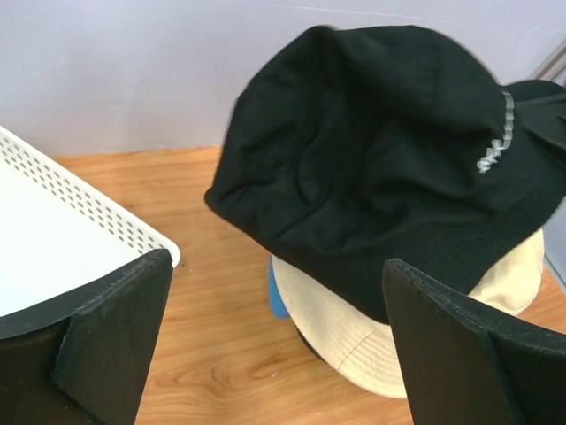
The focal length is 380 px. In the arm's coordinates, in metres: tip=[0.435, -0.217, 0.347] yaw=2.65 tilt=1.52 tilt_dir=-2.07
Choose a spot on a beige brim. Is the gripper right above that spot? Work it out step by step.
Beige brim: at (350, 340)
Where the gripper would land: (204, 413)
Offset right in the picture ≈ 0.111 m
Offset up in the picture ≈ 0.043 m
Picture right, in the arm's axes = (cos(yaw), sin(yaw)) = (cos(2.65), sin(2.65)) = (-0.882, 0.472)
Picture up, in the arm's axes = (-sin(yaw), cos(yaw)) = (-0.472, -0.882)
Move = offset right × picture right + offset up × picture up = 0.111 × (-0.882, 0.472) + 0.043 × (-0.472, -0.882) = (-0.118, 0.014) m
Goal = tip + move = (0.435, -0.217) + (-0.118, 0.014) = (0.317, -0.203) m
Length of the move = √((-0.118)² + 0.014²) = 0.119 m
Lined up (within 0.02 m)? 0.119 ≥ 0.02, so no
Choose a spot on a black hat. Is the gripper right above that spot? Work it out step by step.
Black hat: at (371, 121)
Where the gripper would land: (204, 413)
Offset right in the picture ≈ 0.059 m
Offset up in the picture ≈ 0.113 m
Picture right, in the arm's axes = (cos(yaw), sin(yaw)) = (cos(2.65), sin(2.65)) = (-0.882, 0.472)
Picture up, in the arm's axes = (-sin(yaw), cos(yaw)) = (-0.472, -0.882)
Move = offset right × picture right + offset up × picture up = 0.059 × (-0.882, 0.472) + 0.113 × (-0.472, -0.882) = (-0.105, -0.072) m
Goal = tip + move = (0.435, -0.217) + (-0.105, -0.072) = (0.330, -0.289) m
Length of the move = √((-0.105)² + (-0.072)²) = 0.127 m
Lined up (within 0.02 m)? 0.127 ≥ 0.02, so no
